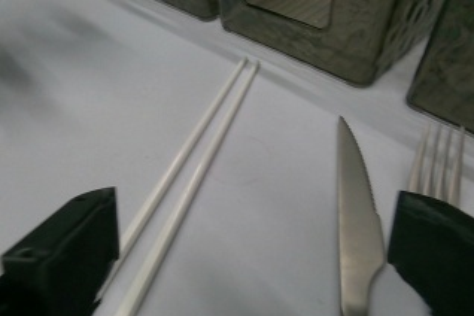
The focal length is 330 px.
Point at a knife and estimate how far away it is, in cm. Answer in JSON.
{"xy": [361, 249], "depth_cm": 15.6}
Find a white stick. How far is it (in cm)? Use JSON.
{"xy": [128, 307], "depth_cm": 15.6}
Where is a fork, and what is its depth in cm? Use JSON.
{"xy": [434, 182], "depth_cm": 17.3}
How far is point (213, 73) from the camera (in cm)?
25.9
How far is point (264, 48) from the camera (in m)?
0.270
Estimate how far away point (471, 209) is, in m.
0.161
